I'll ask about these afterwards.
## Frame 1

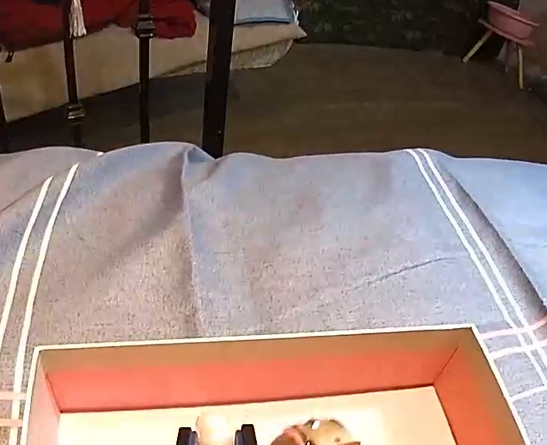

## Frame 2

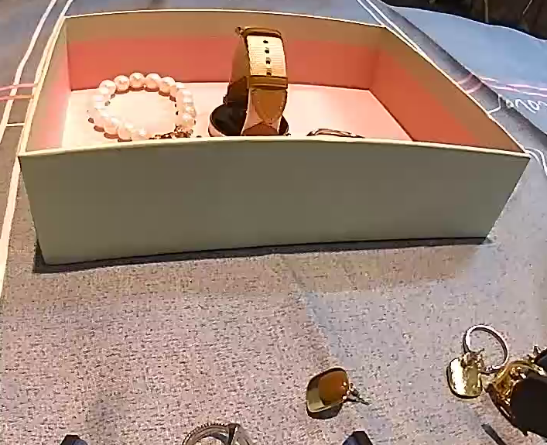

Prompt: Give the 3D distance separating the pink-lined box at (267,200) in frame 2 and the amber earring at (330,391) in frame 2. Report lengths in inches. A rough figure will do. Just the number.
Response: 3

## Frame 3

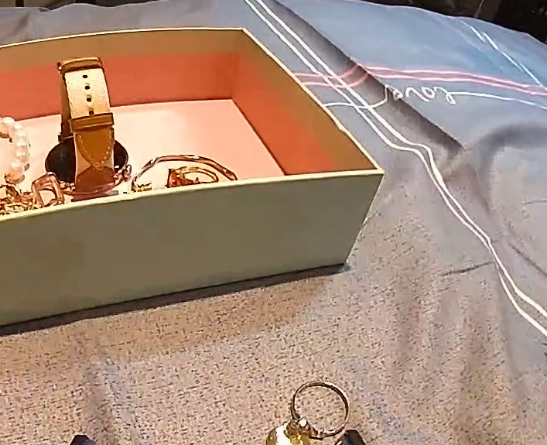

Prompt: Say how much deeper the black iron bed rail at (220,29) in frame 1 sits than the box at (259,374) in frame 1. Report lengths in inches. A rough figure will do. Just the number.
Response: 20

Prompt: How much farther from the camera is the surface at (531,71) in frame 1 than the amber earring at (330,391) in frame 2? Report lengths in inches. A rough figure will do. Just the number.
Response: 99

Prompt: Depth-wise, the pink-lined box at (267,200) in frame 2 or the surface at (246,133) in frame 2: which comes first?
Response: pink-lined box at (267,200) in frame 2

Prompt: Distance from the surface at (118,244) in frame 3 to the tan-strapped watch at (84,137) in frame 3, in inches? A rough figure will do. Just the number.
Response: 2

